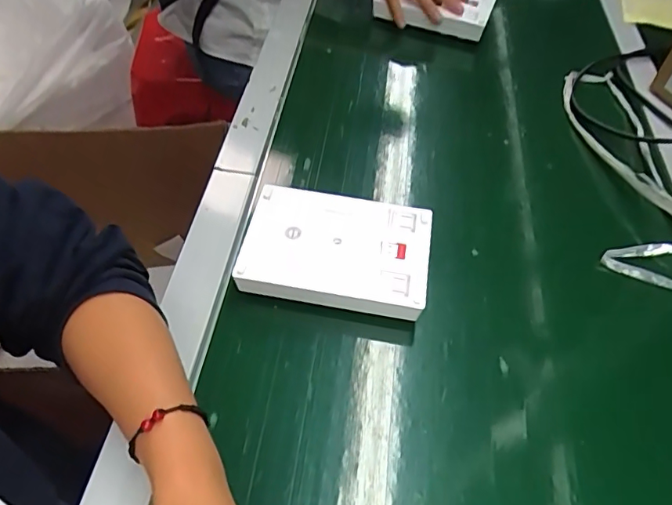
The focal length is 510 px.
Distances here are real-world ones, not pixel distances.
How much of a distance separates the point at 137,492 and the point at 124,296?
119 millimetres

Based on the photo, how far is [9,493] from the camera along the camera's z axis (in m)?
0.240

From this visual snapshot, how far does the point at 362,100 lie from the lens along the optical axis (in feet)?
2.432

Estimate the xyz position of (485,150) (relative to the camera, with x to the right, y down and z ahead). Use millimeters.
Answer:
(249, -170, 851)

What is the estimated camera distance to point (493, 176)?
0.881 metres

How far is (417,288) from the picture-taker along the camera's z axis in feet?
1.239

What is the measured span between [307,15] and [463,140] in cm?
34.3

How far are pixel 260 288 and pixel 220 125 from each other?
570 mm

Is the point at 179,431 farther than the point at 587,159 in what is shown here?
No

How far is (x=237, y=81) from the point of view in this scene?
94.5 cm

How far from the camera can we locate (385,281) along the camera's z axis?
1.267ft

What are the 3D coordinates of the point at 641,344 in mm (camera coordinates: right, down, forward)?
(327, 99, 548)

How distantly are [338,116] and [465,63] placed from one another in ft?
0.862

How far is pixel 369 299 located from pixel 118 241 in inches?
7.16

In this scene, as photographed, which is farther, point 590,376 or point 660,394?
point 590,376

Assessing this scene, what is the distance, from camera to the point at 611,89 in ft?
1.814

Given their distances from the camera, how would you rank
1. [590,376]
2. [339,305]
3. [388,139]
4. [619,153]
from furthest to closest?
[388,139] > [590,376] > [619,153] > [339,305]

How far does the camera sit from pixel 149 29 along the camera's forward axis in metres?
1.211

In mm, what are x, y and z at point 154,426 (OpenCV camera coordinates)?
(-95, 90, 266)

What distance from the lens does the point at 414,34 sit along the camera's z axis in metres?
0.629

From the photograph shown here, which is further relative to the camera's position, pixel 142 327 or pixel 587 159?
pixel 587 159

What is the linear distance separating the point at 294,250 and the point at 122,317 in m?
0.138

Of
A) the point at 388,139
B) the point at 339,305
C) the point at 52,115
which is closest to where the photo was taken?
the point at 339,305
